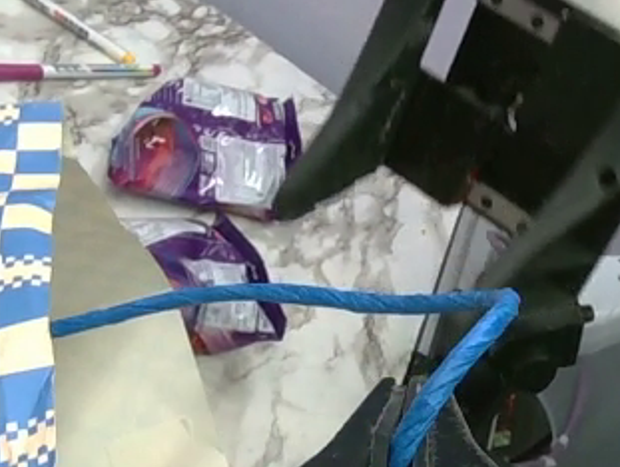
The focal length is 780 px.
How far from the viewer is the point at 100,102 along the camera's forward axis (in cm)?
65.5

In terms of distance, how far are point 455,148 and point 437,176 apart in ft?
0.052

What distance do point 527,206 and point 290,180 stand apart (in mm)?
101

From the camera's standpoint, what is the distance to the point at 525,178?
319 mm

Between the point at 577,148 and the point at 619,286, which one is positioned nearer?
the point at 577,148

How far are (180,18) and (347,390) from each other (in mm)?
389

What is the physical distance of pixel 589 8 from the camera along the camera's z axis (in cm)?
28.7

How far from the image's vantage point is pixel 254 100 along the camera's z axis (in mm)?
674

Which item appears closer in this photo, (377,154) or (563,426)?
(377,154)

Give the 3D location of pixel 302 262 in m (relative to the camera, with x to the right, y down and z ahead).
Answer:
(-0.005, 0.024, 0.652)

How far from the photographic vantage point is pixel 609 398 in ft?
2.377

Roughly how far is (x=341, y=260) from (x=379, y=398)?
548 millimetres

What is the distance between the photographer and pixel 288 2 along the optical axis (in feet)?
2.670

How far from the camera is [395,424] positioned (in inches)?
4.48

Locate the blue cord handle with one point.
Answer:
(280, 298)

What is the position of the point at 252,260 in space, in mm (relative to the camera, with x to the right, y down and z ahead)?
(-39, 20, 565)

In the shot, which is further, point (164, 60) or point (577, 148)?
point (164, 60)

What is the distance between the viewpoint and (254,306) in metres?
0.534
